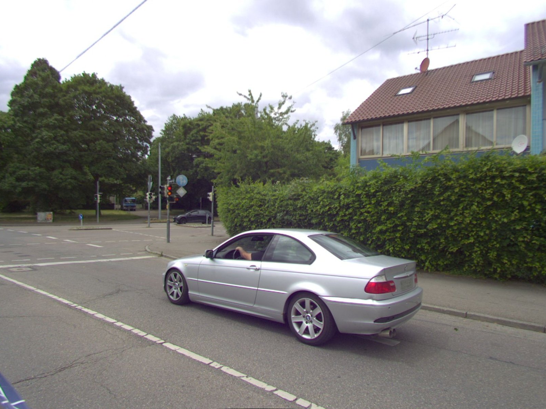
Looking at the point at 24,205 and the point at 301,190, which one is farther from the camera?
the point at 24,205

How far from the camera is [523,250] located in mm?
7657

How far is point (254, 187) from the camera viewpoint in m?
14.4

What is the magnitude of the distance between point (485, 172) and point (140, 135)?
40235 millimetres

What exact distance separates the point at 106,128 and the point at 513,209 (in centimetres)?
3927

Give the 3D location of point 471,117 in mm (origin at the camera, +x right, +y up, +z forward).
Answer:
(8109, 3476, 14263)

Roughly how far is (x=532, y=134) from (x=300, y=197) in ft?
28.4

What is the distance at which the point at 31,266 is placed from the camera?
8201 mm

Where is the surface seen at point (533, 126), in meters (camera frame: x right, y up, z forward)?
(8.81, 2.57, 11.89)

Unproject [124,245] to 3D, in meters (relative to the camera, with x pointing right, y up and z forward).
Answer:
(-6.69, -1.79, 15.02)

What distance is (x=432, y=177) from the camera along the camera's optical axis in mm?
8611

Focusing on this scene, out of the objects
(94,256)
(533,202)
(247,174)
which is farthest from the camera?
(247,174)

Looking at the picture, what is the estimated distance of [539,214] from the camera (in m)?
7.38

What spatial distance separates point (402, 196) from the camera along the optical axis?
355 inches

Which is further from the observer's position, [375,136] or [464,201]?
[375,136]

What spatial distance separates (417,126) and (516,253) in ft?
29.4

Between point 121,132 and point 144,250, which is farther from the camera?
point 121,132

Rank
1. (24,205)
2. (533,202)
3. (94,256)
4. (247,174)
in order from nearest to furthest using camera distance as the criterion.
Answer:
(533,202), (94,256), (247,174), (24,205)

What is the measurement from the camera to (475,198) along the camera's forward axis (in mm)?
7949

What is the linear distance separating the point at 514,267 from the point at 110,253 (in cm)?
1198

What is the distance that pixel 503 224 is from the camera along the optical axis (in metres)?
7.64

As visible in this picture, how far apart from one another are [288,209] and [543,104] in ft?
29.6

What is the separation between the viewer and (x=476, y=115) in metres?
14.1
